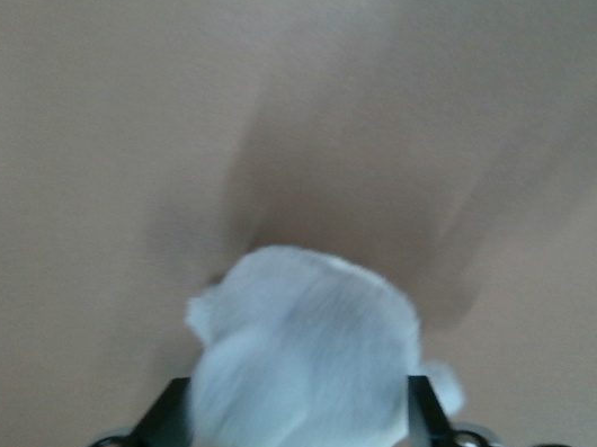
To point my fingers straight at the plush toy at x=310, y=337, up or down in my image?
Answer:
Shift up.
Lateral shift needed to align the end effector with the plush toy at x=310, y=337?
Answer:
0.4 centimeters right, roughly.
